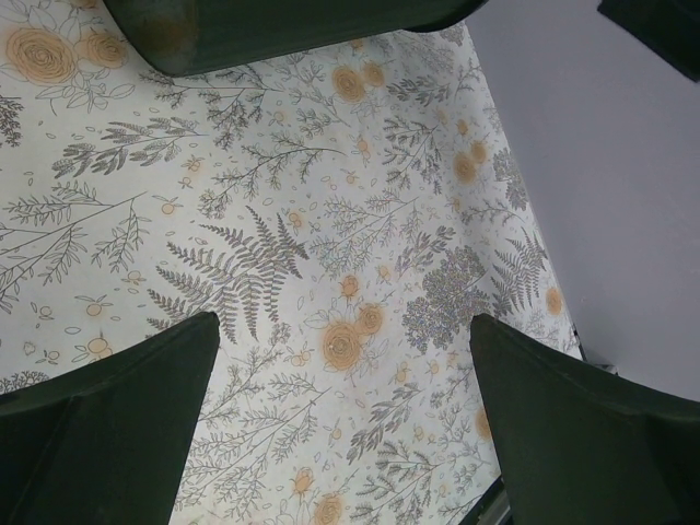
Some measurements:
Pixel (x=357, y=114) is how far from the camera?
Approximately 44.1 cm.
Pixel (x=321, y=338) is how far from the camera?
Approximately 38.2 cm.
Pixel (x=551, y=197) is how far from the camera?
Approximately 64.5 cm.
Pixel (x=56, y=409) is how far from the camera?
Approximately 7.0 cm.
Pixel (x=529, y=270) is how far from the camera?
Approximately 58.1 cm.
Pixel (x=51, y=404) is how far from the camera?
Approximately 7.2 cm.
